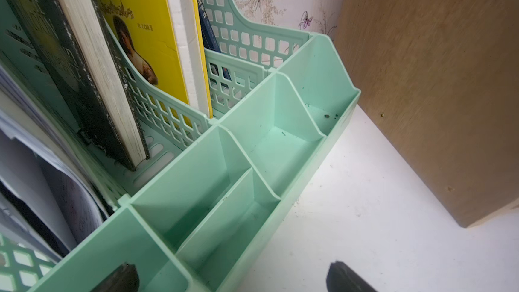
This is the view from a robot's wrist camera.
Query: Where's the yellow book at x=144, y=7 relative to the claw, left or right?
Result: Left.
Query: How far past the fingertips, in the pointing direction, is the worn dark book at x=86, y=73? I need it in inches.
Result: 5.0 in.
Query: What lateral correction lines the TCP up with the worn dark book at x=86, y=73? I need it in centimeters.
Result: 12.9 cm to the left.
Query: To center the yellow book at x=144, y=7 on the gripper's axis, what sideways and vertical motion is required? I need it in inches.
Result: 3.4 in to the left, 4.8 in up.
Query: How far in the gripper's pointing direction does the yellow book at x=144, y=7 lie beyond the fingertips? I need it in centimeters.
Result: 17.0 cm.
